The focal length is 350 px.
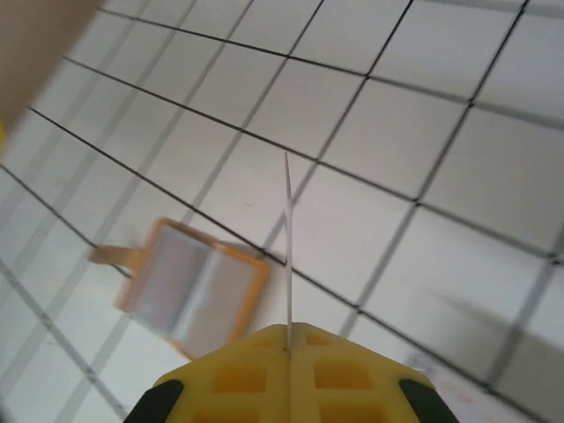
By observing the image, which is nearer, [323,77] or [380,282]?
[380,282]

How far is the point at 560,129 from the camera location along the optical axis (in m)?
0.263

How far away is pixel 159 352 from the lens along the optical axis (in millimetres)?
333

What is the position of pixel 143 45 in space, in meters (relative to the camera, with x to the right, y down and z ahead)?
(-0.202, -0.247, 0.502)

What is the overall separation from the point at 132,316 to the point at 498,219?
339mm

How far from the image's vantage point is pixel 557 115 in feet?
0.876

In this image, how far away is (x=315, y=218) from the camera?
31.6cm

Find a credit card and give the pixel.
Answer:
(288, 255)

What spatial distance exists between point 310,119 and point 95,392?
349mm

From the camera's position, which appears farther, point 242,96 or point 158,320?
point 242,96

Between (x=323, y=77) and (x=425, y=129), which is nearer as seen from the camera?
(x=425, y=129)

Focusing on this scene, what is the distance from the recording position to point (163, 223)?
37.6 centimetres

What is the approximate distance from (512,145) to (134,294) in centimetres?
37.1

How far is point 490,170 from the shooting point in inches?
10.75

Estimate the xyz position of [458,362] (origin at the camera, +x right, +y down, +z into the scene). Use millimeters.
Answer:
(124, 103, 242)

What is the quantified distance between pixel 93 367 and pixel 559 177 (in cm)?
45.1

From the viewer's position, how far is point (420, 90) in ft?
1.041

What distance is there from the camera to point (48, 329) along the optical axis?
1.305ft
